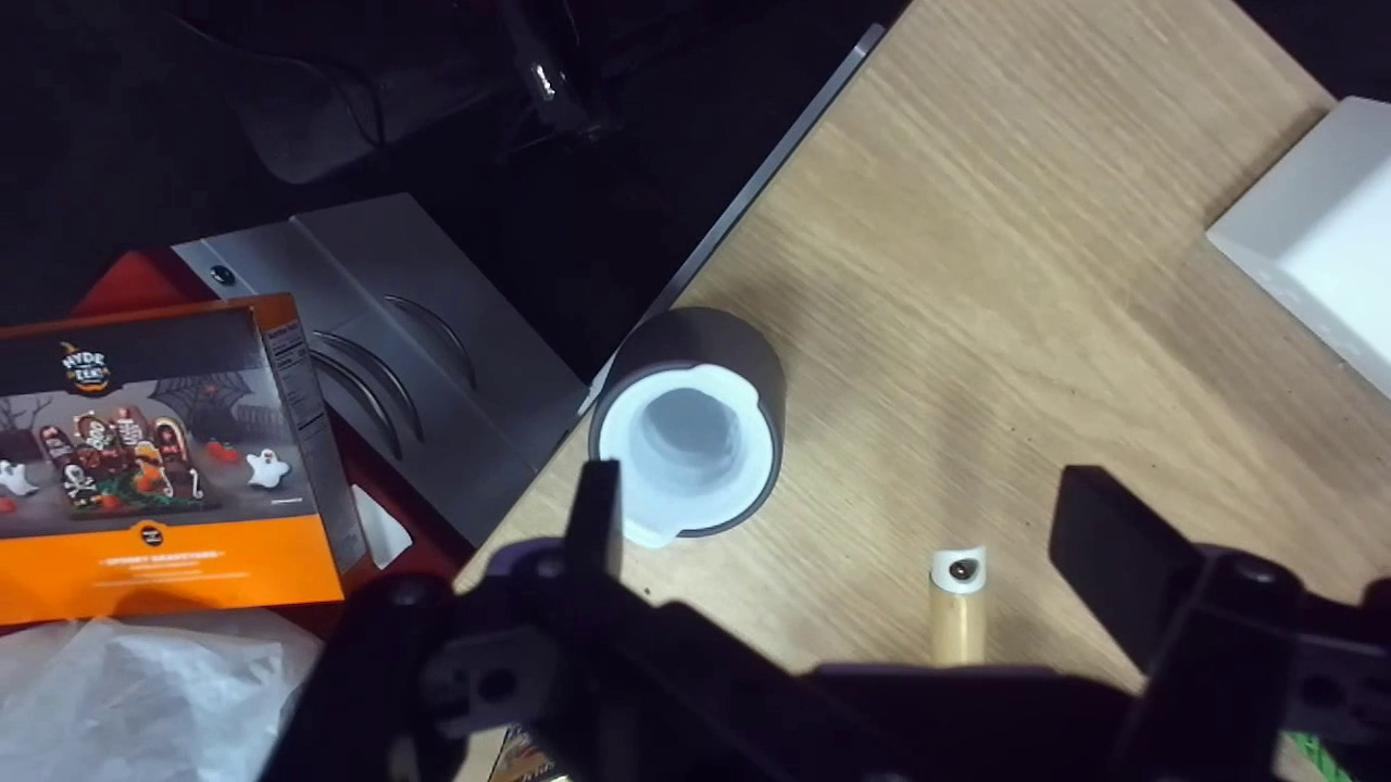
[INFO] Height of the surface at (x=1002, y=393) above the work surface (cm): 0.0
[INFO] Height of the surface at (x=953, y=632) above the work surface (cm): 9.4
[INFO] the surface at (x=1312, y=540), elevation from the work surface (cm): 0.0
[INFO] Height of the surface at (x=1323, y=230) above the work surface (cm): 5.6
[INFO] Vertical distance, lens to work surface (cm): 40.9
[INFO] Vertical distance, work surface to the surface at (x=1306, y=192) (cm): 3.6
